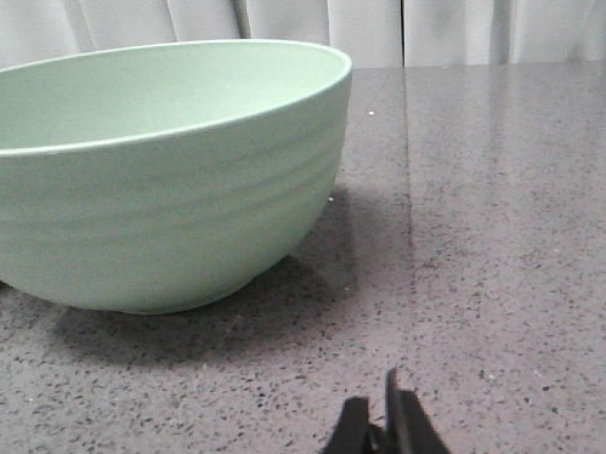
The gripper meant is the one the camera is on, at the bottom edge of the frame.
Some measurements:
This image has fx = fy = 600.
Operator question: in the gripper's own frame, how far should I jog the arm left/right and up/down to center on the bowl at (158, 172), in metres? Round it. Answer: left 0.07 m, up 0.03 m
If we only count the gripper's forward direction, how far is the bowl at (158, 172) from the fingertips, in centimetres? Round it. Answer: 10 cm
